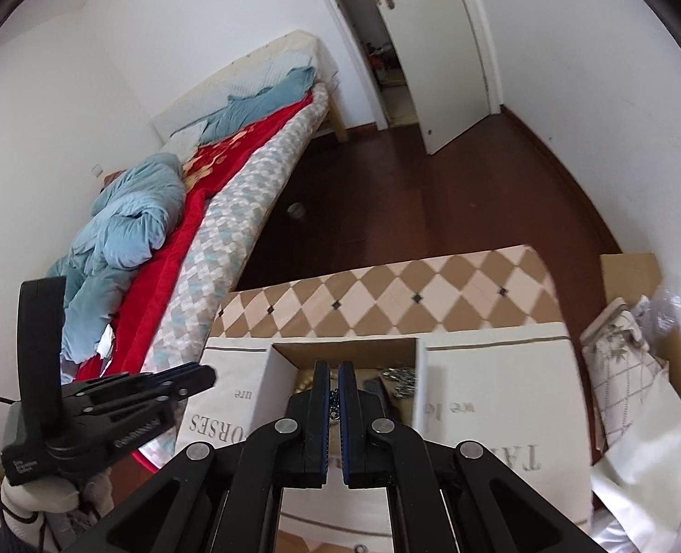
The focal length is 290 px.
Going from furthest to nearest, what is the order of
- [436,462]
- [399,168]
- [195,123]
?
[195,123] > [399,168] > [436,462]

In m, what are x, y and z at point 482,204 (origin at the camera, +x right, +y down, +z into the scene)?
(0.608, -0.317, 1.087)

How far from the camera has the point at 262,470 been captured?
5.9 centimetres

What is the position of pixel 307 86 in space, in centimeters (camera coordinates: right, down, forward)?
(-18.7, -113.3, 141.5)

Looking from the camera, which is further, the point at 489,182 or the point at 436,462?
the point at 489,182

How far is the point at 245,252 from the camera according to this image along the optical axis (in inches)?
28.11

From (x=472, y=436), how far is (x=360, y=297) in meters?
0.248

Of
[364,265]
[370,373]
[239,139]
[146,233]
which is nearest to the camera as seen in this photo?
[370,373]

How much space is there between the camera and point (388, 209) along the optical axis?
1.269 meters

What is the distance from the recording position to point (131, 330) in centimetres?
51.0

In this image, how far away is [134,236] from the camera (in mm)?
620

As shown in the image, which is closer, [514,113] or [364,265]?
[364,265]

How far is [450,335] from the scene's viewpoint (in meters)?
0.330

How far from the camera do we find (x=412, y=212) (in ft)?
3.934

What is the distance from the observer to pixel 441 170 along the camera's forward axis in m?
1.331

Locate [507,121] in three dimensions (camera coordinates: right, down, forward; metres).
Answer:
(1.140, -1.081, 1.495)

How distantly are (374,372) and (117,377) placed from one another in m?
0.279

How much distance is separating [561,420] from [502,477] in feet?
0.885

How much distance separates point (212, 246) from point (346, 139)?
1662 mm

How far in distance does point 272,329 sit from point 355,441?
0.381 meters

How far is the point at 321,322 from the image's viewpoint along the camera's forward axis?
41.3cm

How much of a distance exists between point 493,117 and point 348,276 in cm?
192.3

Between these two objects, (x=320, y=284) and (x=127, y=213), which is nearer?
(x=320, y=284)
